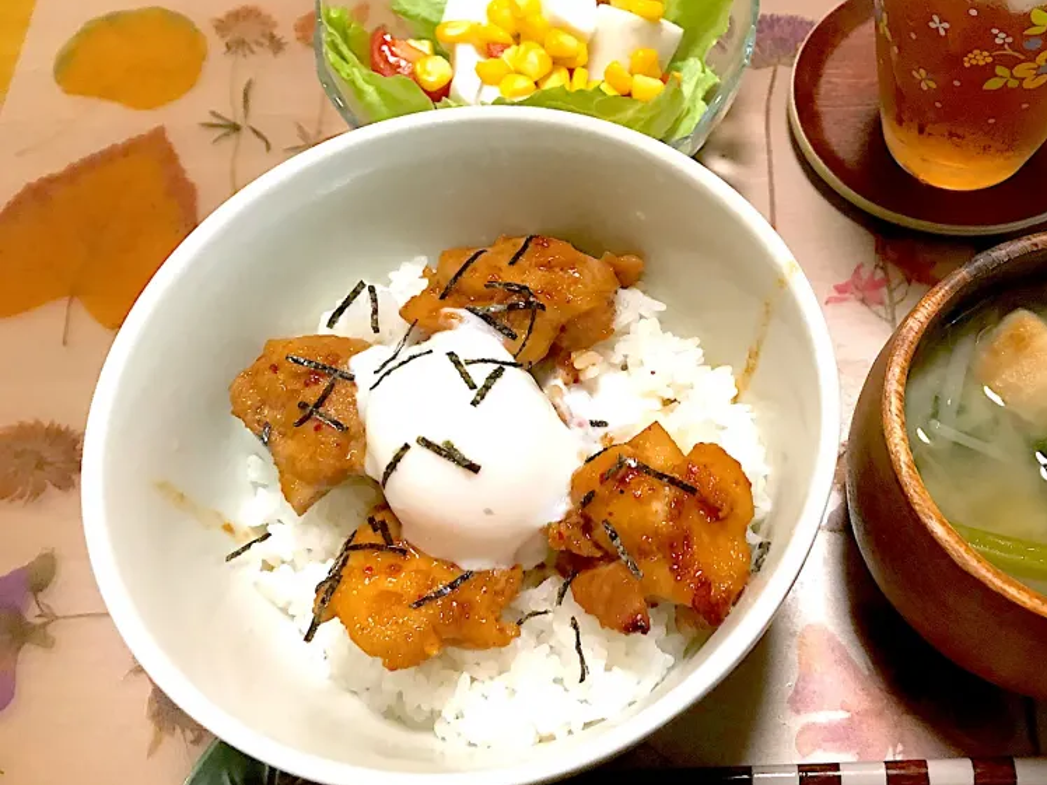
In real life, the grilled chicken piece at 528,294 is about 0.055 meters long.
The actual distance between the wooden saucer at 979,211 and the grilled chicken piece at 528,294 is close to 0.135 meters.
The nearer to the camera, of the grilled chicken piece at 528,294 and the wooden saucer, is the grilled chicken piece.
